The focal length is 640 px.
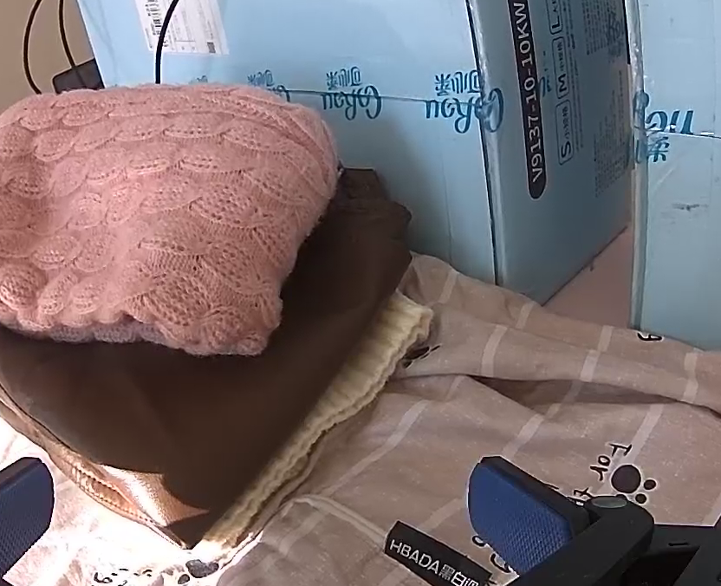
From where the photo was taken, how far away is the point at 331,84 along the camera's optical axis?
15.14 inches

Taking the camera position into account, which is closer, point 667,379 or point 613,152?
point 667,379

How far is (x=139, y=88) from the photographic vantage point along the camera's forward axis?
0.32 m

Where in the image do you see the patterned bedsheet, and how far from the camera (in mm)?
(582, 426), 269 mm

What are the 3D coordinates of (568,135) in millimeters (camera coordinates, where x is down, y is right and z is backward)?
(-94, 128, -370)

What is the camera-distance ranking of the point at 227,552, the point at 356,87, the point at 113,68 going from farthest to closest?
the point at 113,68 > the point at 356,87 > the point at 227,552

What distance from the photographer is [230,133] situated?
0.29 metres

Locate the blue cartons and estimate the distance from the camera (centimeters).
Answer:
[366, 35], 34.2 centimeters

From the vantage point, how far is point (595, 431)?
26.7 centimetres

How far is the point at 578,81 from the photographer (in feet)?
1.19

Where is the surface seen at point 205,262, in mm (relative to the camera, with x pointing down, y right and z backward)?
(-12, -61, -252)

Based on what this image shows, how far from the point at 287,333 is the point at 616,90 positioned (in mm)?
289

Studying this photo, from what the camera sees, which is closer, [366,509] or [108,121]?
[366,509]

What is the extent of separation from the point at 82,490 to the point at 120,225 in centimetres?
13.3

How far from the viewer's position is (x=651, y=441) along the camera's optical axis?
0.26 meters

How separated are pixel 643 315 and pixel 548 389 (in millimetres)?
65

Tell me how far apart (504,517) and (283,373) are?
172 mm

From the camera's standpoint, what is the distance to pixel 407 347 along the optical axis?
1.042 feet

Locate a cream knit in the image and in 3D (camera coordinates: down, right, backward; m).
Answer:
[357, 391], at (0.046, -0.001, -0.300)

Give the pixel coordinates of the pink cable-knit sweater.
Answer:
[132,218]

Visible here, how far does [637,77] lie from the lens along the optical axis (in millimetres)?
243

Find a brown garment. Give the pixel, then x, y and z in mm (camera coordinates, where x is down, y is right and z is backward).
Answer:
(192,408), at (48, -69, -259)
